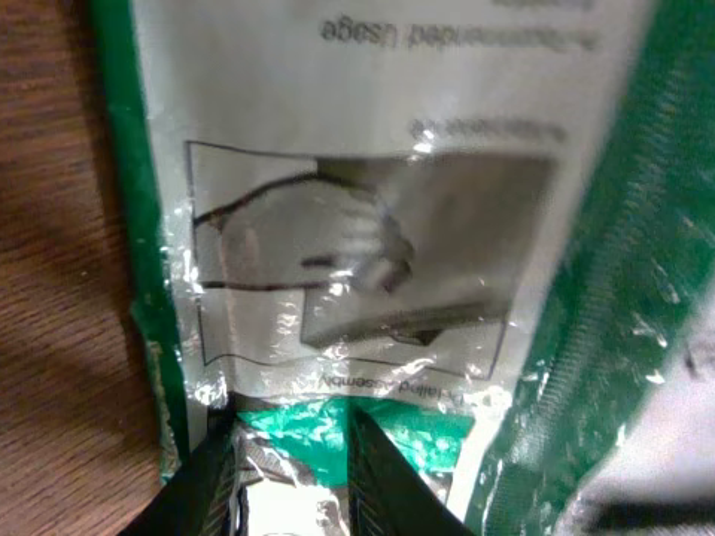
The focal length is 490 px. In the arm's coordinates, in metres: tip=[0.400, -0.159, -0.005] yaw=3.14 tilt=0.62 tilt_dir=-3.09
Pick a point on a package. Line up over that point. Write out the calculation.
Package: pixel (437, 179)
Where the gripper would land: (282, 430)
Error right in the picture ≈ 0.024 m
Error up in the picture ≈ 0.051 m
Picture right, in the arm's axes = (cos(yaw), sin(yaw)) = (cos(3.14), sin(3.14)) = (-1.000, 0.002)
Picture up, in the arm's axes = (-sin(yaw), cos(yaw)) = (-0.002, -1.000)
Move = error right × picture right + error up × picture up = 0.024 × (-1.000, 0.002) + 0.051 × (-0.002, -1.000) = (-0.024, -0.051) m
New position = tip + move = (0.400, -0.159) + (-0.024, -0.051) = (0.376, -0.210) m
Length of the move = √((-0.024)² + (-0.051)²) = 0.056 m
Lined up before moving (within 0.02 m)? 0.056 ≥ 0.02, so no
